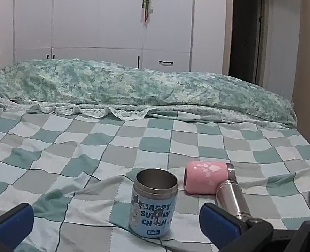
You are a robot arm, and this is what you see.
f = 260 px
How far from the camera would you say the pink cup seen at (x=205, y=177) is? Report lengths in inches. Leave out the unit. 22.8
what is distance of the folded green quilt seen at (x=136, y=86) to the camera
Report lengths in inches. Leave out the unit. 47.7
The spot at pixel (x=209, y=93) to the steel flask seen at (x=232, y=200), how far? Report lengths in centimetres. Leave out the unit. 73.2
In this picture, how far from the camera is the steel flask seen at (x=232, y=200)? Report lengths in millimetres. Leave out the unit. 511
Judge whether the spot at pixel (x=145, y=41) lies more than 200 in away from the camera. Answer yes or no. no
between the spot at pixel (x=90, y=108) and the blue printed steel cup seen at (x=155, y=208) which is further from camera spot at pixel (x=90, y=108)
